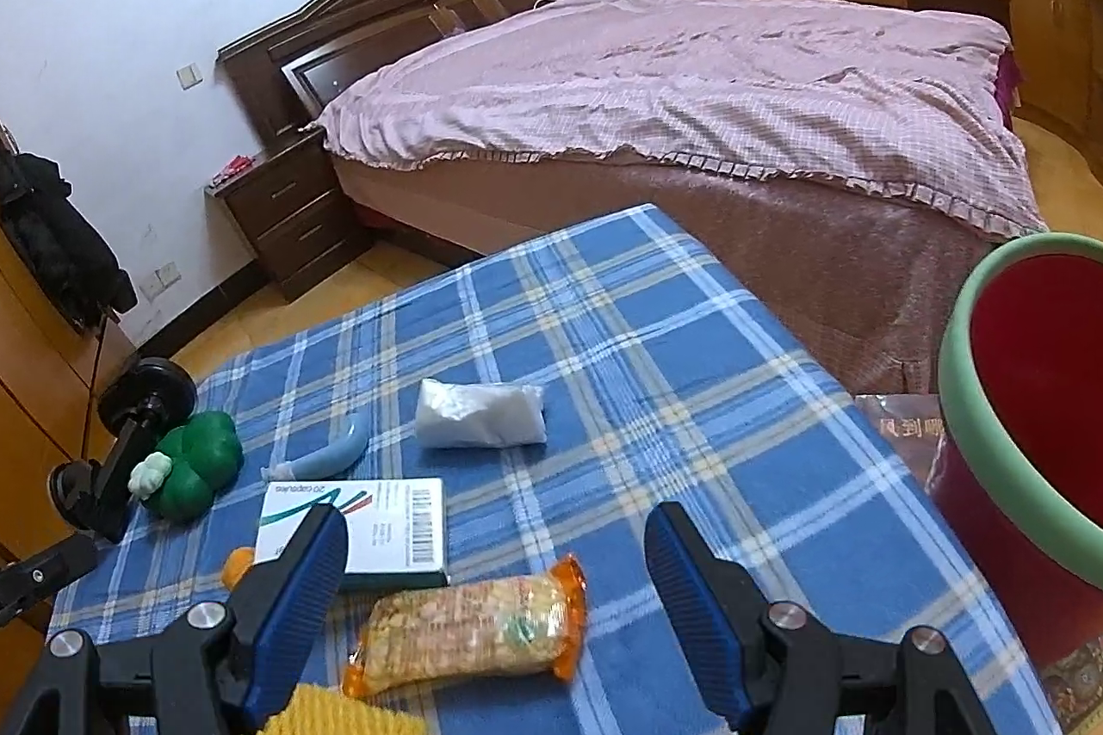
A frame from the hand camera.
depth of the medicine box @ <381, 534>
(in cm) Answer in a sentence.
The medicine box @ <381, 534> is at a depth of 22.4 centimetres.

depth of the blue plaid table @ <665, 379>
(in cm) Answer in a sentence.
The blue plaid table @ <665, 379> is at a depth of 27.2 centimetres.

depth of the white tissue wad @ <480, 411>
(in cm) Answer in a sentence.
The white tissue wad @ <480, 411> is at a depth of 26.5 centimetres.

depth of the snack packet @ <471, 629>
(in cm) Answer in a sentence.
The snack packet @ <471, 629> is at a depth of 18.4 centimetres.

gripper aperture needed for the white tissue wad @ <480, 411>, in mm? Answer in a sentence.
In reality, the white tissue wad @ <480, 411> is 34 millimetres wide.

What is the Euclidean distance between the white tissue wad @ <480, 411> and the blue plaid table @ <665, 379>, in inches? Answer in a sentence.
The 3D distance between the white tissue wad @ <480, 411> and the blue plaid table @ <665, 379> comes to 3.9 inches.

